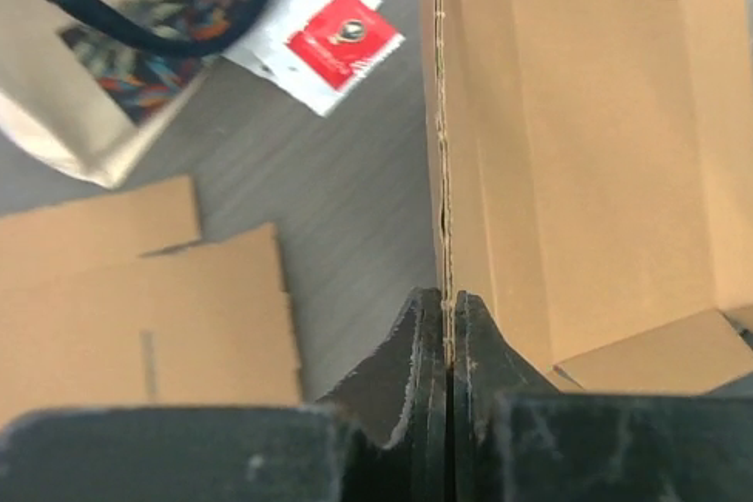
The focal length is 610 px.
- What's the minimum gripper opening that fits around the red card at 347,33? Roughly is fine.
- 8 cm.
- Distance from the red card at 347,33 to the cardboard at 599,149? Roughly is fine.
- 27 cm.
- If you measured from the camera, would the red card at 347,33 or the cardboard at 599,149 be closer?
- The cardboard.
